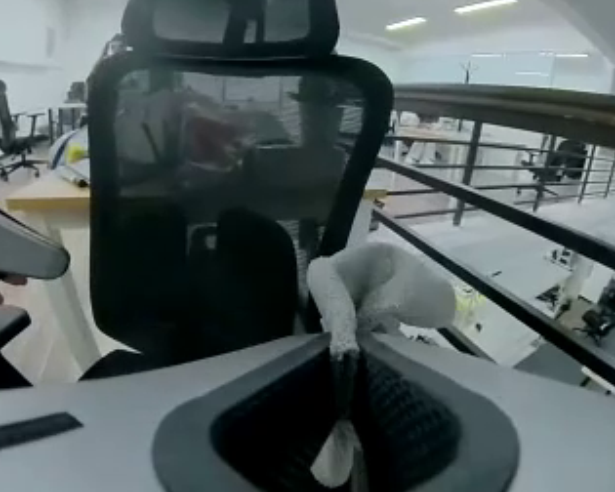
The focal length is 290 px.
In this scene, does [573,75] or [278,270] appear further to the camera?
[573,75]

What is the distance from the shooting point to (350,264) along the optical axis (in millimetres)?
128

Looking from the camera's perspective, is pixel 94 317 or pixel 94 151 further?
pixel 94 317

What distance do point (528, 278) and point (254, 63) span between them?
3.564 m

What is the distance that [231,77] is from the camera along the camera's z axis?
41.0 centimetres

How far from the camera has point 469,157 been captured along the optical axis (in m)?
1.880

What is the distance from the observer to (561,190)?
271.8cm

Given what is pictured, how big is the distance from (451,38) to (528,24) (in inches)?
55.71

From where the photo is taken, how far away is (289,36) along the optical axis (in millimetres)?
368

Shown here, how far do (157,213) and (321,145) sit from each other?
288mm

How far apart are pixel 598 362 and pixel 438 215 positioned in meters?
1.919

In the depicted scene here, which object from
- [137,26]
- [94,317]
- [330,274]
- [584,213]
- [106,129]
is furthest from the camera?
[584,213]

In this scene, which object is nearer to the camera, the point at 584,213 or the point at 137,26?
the point at 137,26

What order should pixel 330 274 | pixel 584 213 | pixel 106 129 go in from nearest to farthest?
1. pixel 330 274
2. pixel 106 129
3. pixel 584 213

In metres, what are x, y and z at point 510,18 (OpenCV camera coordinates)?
(3.213, -3.556, 3.142)

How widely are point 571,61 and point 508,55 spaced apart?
1.025 m

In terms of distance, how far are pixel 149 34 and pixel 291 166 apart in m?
0.337

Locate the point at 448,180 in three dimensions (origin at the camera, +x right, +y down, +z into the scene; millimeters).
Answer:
(333, -149, 636)

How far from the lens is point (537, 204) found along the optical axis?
245.7 cm

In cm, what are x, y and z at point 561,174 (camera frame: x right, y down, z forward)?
(298.8, -73.4, 266.4)

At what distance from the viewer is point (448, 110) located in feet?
1.857

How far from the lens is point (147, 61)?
0.420 metres

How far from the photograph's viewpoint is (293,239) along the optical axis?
17.57 inches
